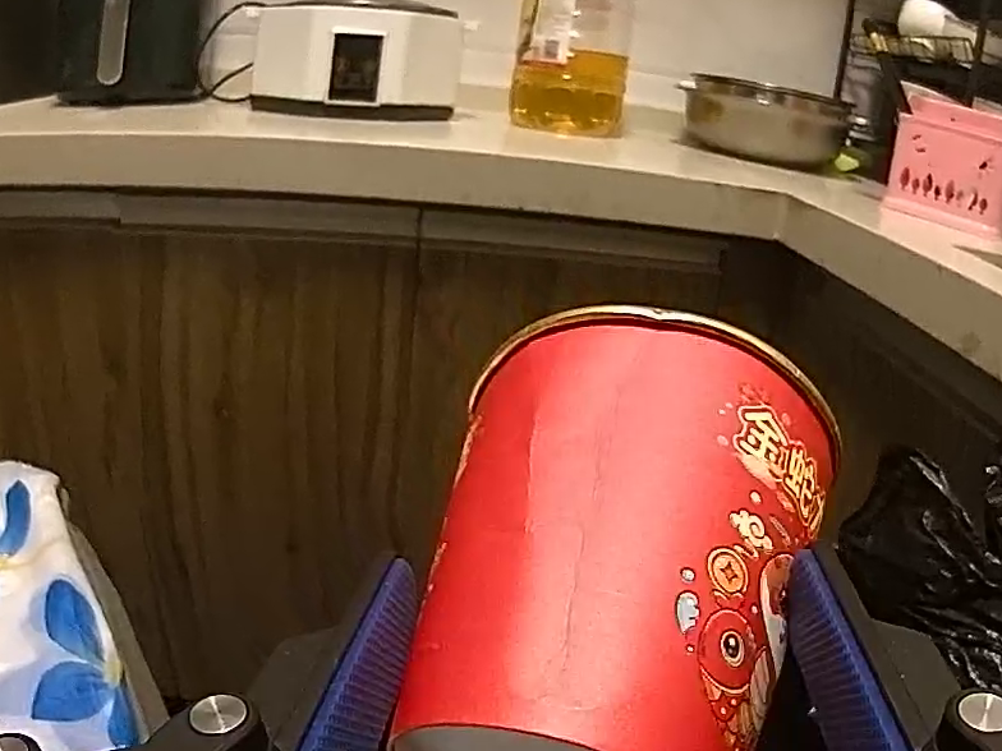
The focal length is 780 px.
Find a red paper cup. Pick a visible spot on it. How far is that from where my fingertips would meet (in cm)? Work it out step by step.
Where the fingertips would meet: at (603, 574), depth ≈ 13.1 cm
Red paper cup: at (646, 471), depth ≈ 11.7 cm
Forward = object depth - fingertip depth = 11.7 - 13.1 = -1.4 cm
Right of the fingertips ≈ 0.6 cm
Down from the fingertips ≈ -2.0 cm
Distance = sqrt(forward^2 + right^2 + down^2) = sqrt((-1.4)^2 + 0.6^2 + (-2.0)^2) = 2.5 cm
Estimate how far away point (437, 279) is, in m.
0.700
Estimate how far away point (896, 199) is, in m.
0.809
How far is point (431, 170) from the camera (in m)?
0.648
